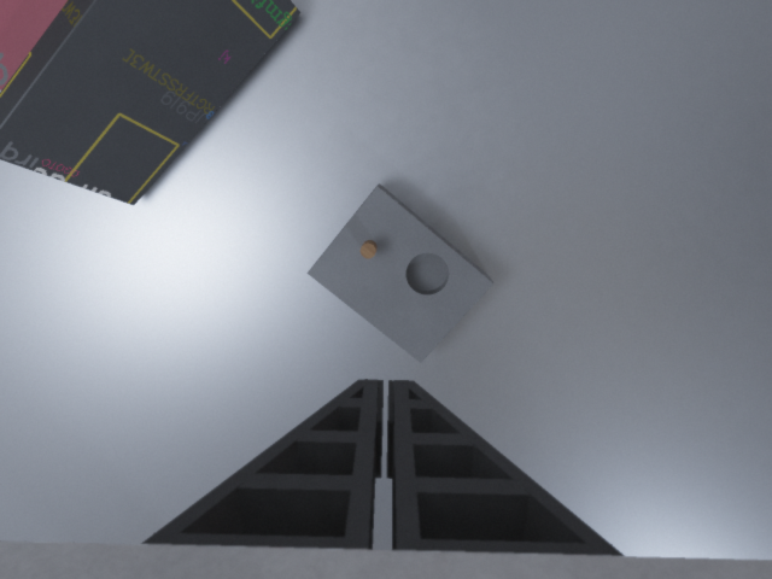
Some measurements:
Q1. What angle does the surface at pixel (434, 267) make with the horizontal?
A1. ~0°

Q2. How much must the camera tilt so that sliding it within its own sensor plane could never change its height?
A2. ~15°

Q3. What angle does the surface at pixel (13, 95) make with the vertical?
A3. ~60°

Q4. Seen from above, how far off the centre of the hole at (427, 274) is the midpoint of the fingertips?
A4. ~1.6cm

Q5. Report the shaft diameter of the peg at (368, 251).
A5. ~0.8cm

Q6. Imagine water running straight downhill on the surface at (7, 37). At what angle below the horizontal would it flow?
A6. ~0°

